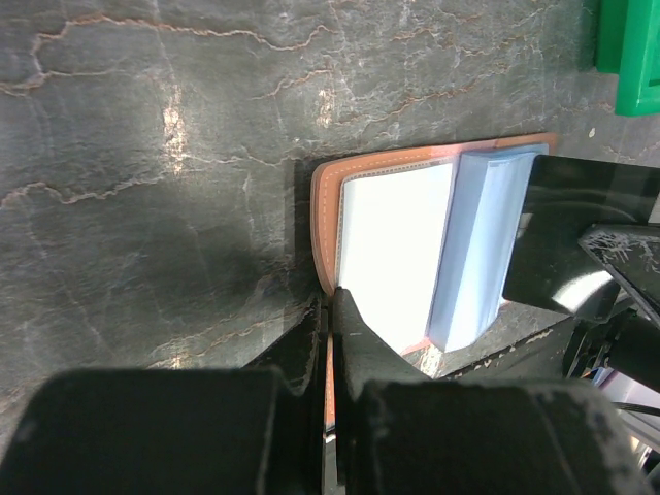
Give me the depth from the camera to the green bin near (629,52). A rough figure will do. 0.17 m, roughly.
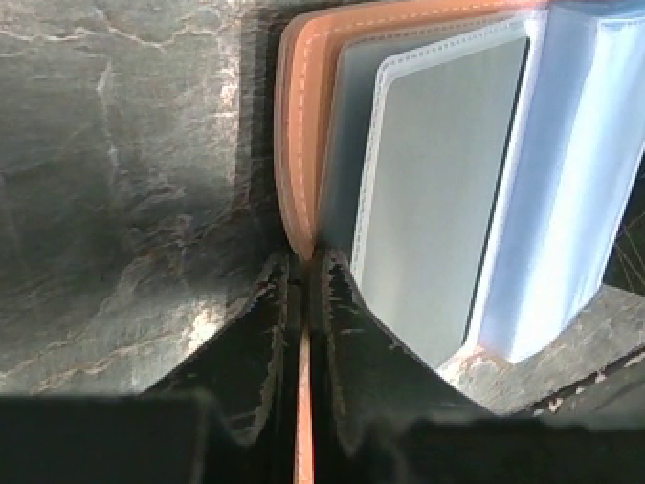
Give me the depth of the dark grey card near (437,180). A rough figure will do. 0.16 m, roughly.
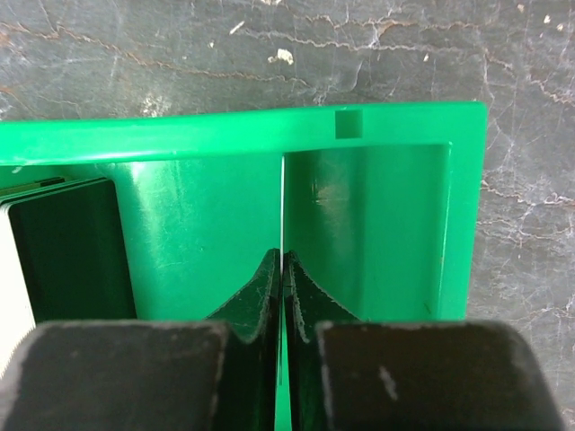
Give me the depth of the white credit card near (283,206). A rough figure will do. 0.17 m, roughly.
